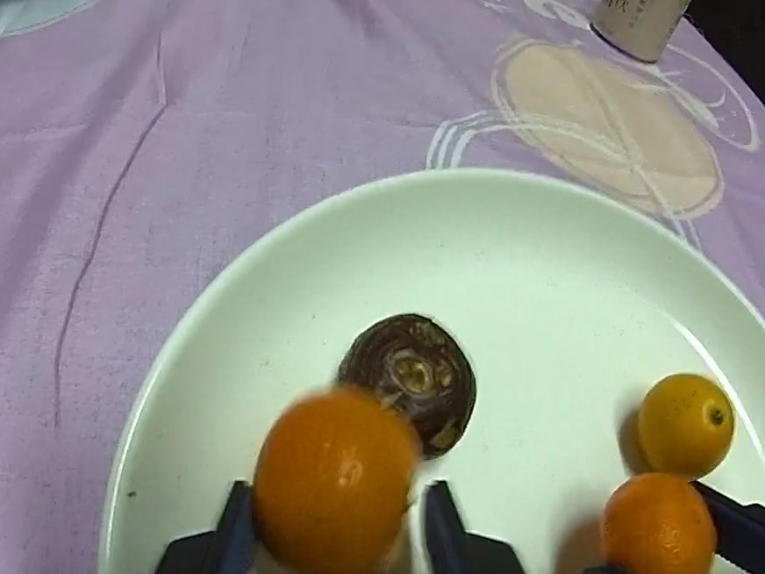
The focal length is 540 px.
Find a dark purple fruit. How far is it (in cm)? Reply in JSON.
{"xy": [417, 380], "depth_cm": 14.2}
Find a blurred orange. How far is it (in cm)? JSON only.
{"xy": [333, 485], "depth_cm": 10.3}
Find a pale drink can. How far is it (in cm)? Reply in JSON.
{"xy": [640, 3], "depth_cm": 29.1}
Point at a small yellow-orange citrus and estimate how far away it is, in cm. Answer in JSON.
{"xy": [684, 424], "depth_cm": 13.8}
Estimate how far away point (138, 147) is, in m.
0.201
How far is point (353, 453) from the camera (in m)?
0.107
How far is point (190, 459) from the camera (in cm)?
12.6
